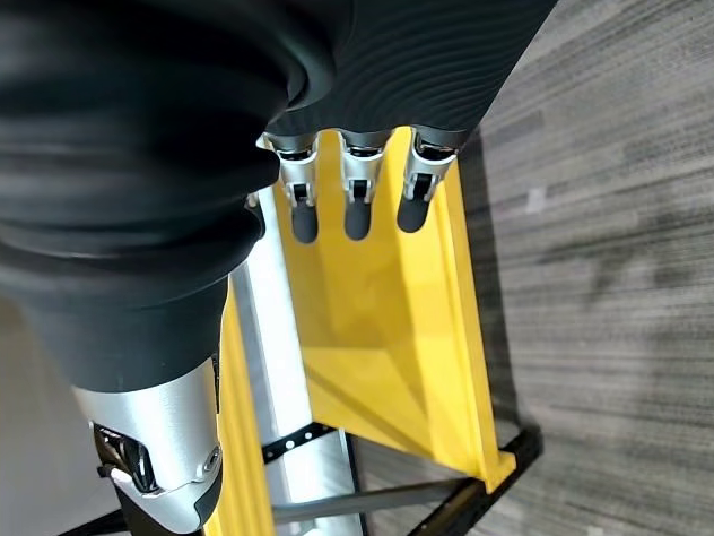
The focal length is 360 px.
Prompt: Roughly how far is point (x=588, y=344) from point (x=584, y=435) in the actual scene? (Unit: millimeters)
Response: 141

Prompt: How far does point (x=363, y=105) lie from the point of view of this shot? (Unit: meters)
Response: 0.088

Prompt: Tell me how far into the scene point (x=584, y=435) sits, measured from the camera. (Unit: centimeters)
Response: 53.3

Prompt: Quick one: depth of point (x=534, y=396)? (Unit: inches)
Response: 22.8

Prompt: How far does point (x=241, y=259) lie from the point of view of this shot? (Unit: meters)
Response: 0.068

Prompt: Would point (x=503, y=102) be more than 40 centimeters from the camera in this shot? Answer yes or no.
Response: yes

